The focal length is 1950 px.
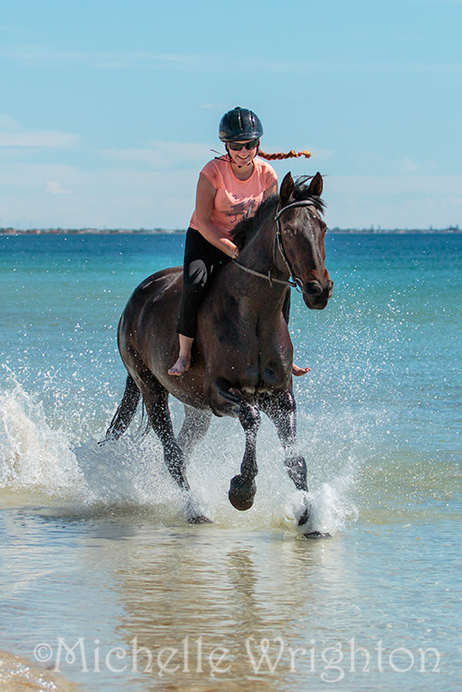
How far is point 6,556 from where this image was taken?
11312 mm

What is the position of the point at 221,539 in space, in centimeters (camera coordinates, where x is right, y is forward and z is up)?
(-6, 1258, -125)

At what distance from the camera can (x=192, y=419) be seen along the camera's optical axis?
16031mm

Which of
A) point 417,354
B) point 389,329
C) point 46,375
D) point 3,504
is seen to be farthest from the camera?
point 389,329

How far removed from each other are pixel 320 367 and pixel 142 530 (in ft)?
52.0

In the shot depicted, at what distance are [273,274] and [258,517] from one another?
225 cm

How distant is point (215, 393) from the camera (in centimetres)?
1264

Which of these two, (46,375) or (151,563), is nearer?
(151,563)

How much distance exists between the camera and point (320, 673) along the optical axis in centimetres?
807

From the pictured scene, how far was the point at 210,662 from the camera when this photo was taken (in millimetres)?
8219

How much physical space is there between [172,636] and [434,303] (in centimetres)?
5614

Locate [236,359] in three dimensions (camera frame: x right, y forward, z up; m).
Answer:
(0.03, 12.45, -0.09)

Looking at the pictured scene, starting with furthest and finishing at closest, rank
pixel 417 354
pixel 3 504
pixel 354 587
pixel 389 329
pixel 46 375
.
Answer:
pixel 389 329 → pixel 417 354 → pixel 46 375 → pixel 3 504 → pixel 354 587

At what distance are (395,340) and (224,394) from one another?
85.2 feet

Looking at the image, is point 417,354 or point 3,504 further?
point 417,354

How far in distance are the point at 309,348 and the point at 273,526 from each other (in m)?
20.5

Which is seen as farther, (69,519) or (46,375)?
(46,375)

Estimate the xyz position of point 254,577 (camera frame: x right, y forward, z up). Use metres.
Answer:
(0.13, 10.72, -1.27)

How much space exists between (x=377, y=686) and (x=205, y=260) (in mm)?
5784

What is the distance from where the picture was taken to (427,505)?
1435cm

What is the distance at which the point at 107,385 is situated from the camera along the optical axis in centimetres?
2586

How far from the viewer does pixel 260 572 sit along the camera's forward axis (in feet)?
35.8

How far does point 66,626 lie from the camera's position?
8937mm
